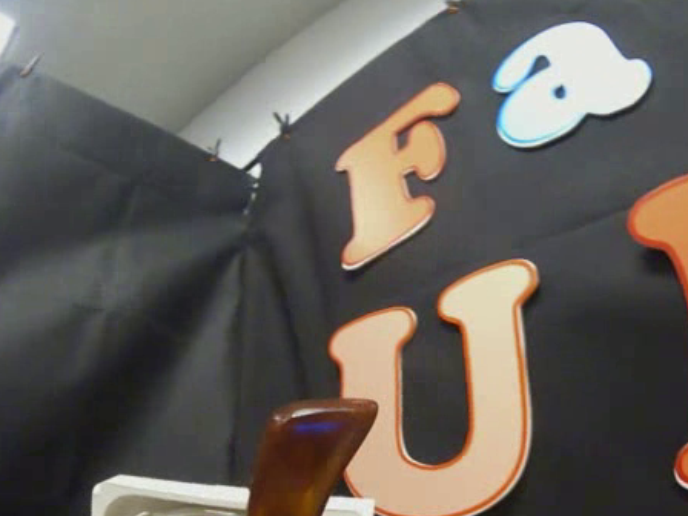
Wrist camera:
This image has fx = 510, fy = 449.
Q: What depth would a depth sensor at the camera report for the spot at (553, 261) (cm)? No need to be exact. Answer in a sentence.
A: Relative to the camera, the spot at (553, 261) sits at a depth of 48 cm.
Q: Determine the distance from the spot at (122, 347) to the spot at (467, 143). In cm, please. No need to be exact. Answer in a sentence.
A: The distance separating the spot at (122, 347) and the spot at (467, 143) is roughly 70 cm.
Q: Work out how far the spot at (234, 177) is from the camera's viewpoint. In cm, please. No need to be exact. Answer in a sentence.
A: Seen from the camera, the spot at (234, 177) lies at a depth of 126 cm.
